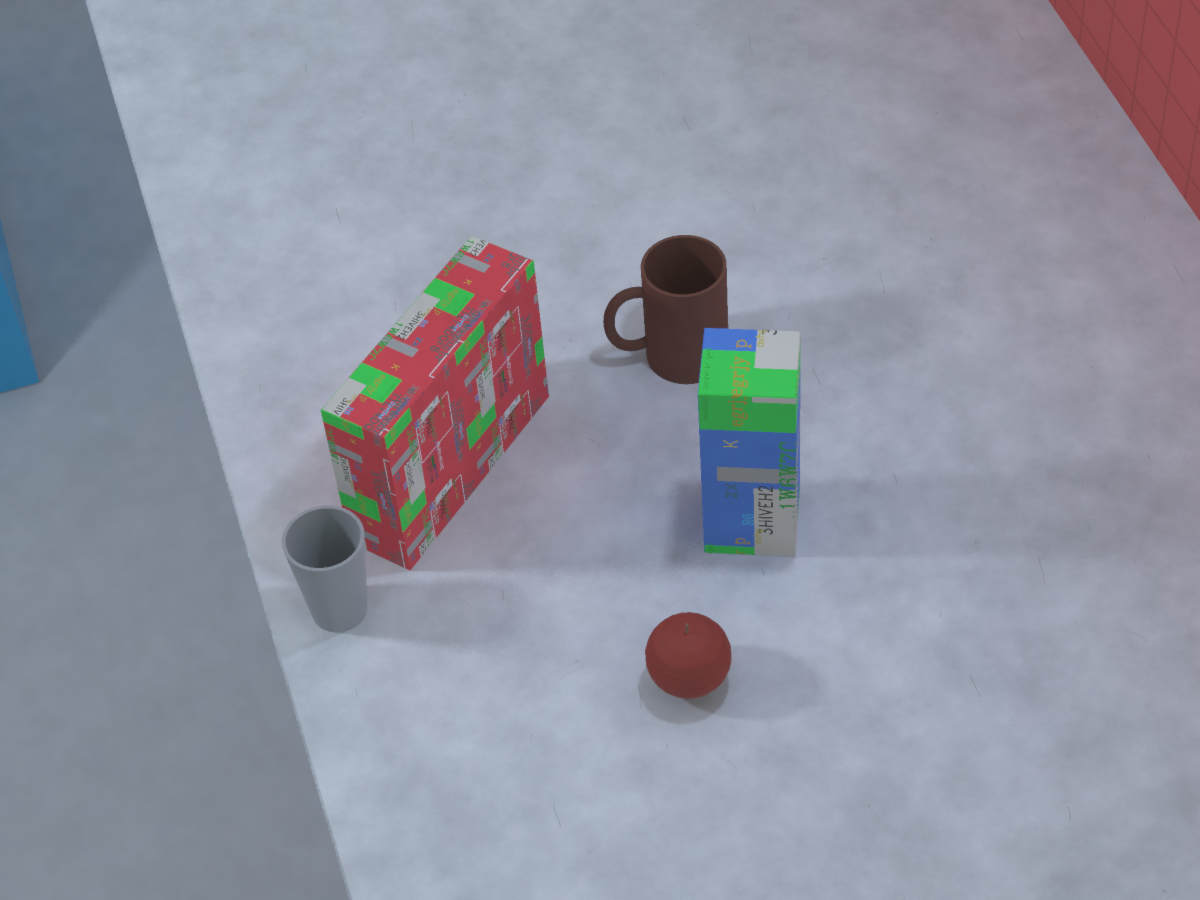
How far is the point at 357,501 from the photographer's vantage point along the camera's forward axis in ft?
6.676

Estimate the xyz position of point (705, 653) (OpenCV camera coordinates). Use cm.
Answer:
(8.1, 15.7, 193.2)

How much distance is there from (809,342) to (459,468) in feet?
1.134

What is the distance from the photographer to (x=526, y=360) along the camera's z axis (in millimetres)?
2113

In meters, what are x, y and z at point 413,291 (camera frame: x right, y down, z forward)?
(-0.169, -0.144, 2.274)

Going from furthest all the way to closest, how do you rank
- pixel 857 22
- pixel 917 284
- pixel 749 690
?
1. pixel 857 22
2. pixel 917 284
3. pixel 749 690

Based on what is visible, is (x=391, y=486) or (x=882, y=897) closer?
(x=882, y=897)

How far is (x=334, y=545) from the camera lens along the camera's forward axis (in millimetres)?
2025

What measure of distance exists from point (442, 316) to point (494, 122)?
0.447 meters

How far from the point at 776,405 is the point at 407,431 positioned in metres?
0.292

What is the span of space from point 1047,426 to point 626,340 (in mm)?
368

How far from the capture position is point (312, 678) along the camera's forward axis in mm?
2007

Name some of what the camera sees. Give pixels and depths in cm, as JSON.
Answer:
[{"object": "cup", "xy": [329, 565], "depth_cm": 204.0}, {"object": "box", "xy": [438, 400], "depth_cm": 199.6}]

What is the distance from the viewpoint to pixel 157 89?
8.104 feet

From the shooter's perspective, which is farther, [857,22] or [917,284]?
[857,22]

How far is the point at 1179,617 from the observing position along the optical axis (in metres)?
1.997

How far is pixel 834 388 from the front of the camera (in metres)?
2.171

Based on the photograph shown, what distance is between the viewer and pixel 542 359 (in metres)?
2.141
